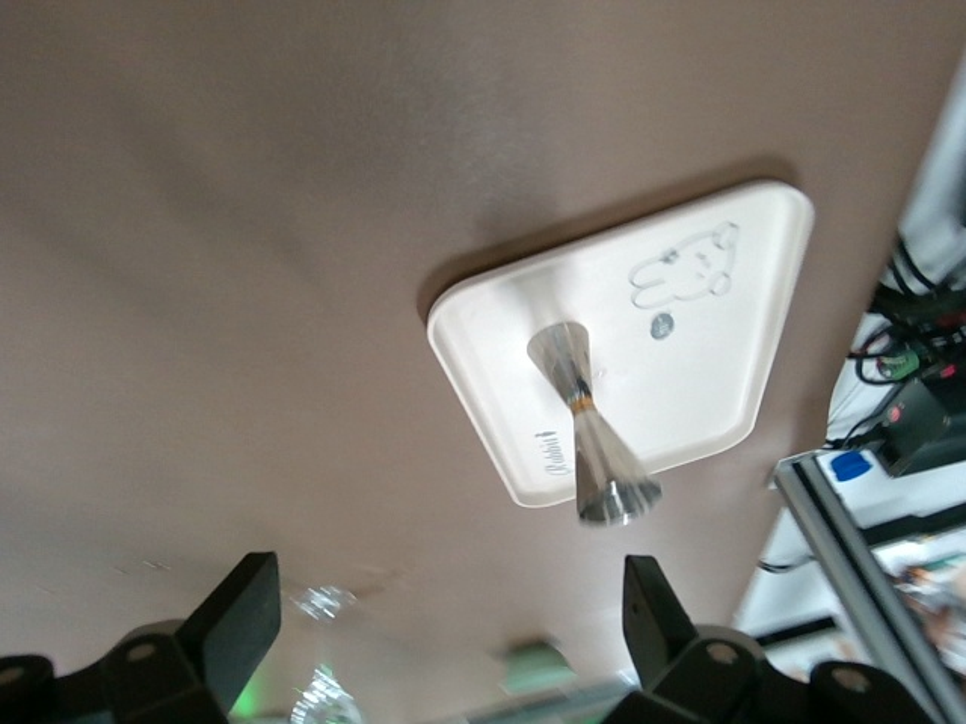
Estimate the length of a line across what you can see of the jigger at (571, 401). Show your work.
Physical span ≈ 12.5 cm
Opposite edges: (539, 331), (628, 521)
Span in the image = √((628 - 539)² + (521 - 331)²) = 210 px
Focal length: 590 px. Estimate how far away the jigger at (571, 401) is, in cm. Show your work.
Depth = focal length × physical span / span in the image = 590 × 12.5 / 210 = 35.1 cm
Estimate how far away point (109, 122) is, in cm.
21.5
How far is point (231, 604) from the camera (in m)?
0.124
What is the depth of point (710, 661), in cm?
10.2
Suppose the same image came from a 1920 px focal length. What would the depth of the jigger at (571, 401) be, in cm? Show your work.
Depth = focal length × physical span / span in the image = 1920 × 12.5 / 210 = 114.3 cm
